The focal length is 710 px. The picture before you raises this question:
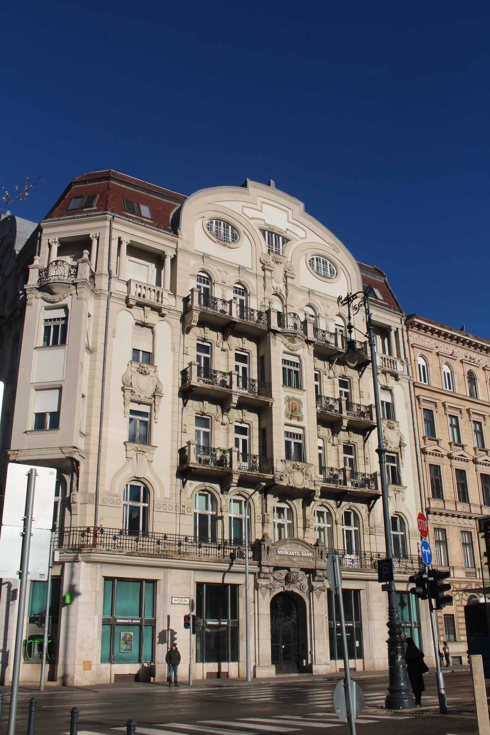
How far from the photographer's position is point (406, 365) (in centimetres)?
4619

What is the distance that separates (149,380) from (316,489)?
10485 mm

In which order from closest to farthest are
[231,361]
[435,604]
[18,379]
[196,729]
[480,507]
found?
1. [196,729]
2. [435,604]
3. [18,379]
4. [231,361]
5. [480,507]

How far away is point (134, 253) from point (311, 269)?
463 inches

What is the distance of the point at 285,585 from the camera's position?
34.7 m

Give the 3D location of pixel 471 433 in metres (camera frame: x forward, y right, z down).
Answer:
(47.94, 15.26, 4.48)

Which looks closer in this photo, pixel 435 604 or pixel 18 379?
pixel 435 604

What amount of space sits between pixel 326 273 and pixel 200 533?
1884 centimetres

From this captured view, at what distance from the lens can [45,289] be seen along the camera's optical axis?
1332 inches

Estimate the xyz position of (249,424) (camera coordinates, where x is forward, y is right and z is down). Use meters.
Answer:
(37.88, 0.23, 3.03)

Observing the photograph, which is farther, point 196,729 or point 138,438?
point 138,438

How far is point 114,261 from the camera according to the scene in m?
35.9

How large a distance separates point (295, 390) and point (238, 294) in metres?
6.39

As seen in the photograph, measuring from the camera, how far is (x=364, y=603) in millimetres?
37625

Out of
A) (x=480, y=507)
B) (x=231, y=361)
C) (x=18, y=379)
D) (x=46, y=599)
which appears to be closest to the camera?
(x=46, y=599)

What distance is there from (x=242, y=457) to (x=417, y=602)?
537 inches

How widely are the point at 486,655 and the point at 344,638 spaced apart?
38.7ft

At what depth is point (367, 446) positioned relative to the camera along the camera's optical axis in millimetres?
42156

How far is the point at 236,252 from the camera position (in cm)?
4084

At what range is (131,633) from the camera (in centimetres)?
3009

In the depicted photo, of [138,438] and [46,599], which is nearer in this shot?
[46,599]

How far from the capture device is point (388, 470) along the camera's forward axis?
138 ft

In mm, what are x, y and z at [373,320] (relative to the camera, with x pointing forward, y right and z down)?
(43562, 7847, -2849)
